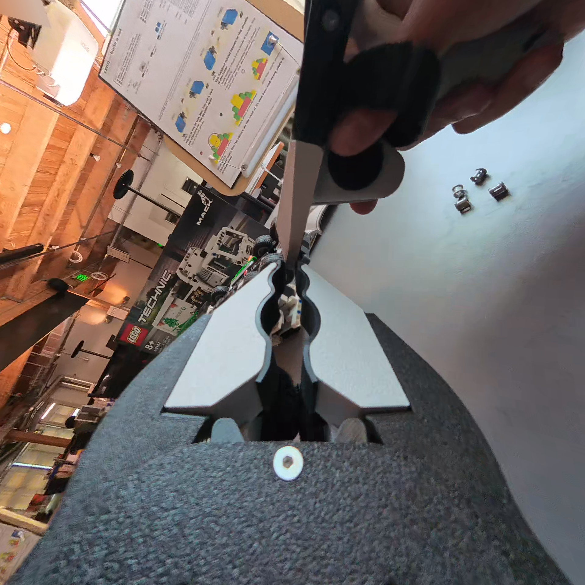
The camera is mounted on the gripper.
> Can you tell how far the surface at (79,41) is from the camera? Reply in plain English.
The distance from the camera to the surface at (79,41) is 233.2 centimeters.
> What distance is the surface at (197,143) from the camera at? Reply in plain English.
The range from the camera to the surface at (197,143) is 53.5 centimeters.
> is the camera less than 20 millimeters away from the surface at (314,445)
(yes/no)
no
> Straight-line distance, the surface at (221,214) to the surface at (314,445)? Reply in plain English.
The real-world distance between the surface at (221,214) and the surface at (314,445) is approximately 50.1 centimeters.
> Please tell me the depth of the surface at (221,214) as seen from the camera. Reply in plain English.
The distance between the lens and the surface at (221,214) is 49.3 centimeters.
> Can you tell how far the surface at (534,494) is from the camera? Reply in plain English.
From the lens, the surface at (534,494) is about 9.7 centimeters away.
